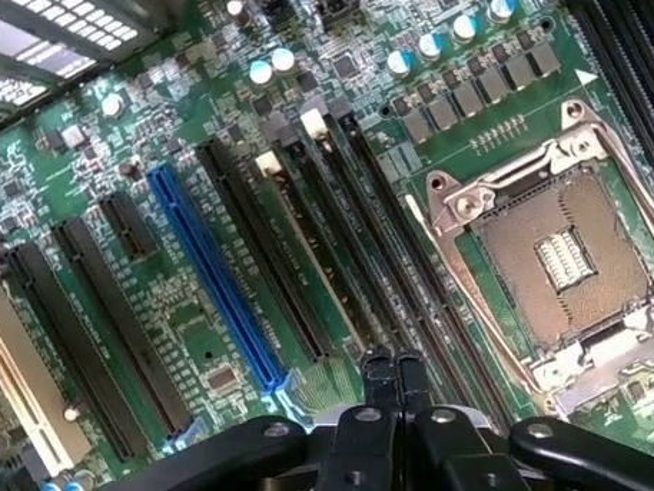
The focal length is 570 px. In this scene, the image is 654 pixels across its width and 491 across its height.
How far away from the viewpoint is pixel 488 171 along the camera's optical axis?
0.670 ft

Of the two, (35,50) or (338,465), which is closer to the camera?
(338,465)

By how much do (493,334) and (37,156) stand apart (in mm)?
183

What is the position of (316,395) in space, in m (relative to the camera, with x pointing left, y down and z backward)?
(0.004, 0.057, -0.218)

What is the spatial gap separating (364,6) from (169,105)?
8.1cm

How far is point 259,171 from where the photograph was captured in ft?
0.677

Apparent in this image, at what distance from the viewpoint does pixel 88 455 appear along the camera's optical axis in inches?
8.91

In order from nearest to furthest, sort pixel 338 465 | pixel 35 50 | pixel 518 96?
pixel 338 465
pixel 35 50
pixel 518 96

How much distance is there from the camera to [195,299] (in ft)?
0.712

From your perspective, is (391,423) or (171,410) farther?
(171,410)

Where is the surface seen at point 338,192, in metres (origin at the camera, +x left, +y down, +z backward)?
(-0.004, -0.020, -0.208)

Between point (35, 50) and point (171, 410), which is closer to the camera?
point (35, 50)

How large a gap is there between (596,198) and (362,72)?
97 millimetres

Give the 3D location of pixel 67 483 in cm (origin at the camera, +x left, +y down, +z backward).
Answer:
(9.8, 8.9, -22.0)

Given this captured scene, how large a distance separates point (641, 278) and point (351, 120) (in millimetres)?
122

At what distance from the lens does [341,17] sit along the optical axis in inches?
7.92

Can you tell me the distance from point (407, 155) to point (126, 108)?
106mm

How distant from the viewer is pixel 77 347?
0.216 metres

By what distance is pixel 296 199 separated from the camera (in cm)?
20.6

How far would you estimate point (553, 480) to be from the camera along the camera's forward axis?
0.098 m

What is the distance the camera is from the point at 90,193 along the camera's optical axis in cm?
21.5

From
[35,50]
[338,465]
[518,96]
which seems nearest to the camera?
[338,465]
